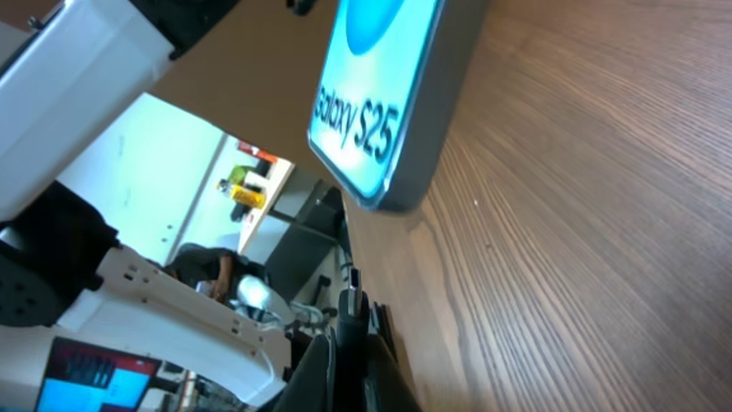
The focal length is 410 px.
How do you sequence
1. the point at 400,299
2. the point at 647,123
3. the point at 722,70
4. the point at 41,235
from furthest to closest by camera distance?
1. the point at 400,299
2. the point at 647,123
3. the point at 722,70
4. the point at 41,235

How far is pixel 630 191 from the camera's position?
0.337m

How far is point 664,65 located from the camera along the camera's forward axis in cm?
35.3

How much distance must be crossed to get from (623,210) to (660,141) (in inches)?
2.38

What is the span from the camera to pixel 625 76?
383mm

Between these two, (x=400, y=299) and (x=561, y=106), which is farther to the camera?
(x=400, y=299)

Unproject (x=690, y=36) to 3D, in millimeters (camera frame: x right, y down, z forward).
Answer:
(265, -139, 343)

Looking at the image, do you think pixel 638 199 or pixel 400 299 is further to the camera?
pixel 400 299

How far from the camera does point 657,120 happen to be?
1.117 feet

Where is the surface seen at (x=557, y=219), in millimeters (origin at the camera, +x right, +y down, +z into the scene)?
(178, 12, 390)

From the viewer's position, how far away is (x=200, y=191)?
9.172 ft

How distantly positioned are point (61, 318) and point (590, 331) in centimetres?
40.4

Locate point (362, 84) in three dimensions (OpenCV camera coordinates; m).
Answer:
(-0.001, -0.024, 0.080)

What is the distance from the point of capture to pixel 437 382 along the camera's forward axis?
1.455 feet

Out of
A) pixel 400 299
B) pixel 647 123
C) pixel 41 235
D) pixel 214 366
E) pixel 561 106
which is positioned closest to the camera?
pixel 41 235

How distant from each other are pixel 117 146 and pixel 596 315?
2913 millimetres

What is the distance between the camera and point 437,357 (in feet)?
1.502

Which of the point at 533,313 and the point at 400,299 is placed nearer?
the point at 533,313

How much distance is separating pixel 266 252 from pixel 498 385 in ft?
9.368

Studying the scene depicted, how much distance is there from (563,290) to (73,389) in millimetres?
1710

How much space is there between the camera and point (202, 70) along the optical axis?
0.761m

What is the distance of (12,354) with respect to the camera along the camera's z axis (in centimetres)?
288.9

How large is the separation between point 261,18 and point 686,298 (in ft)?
2.372
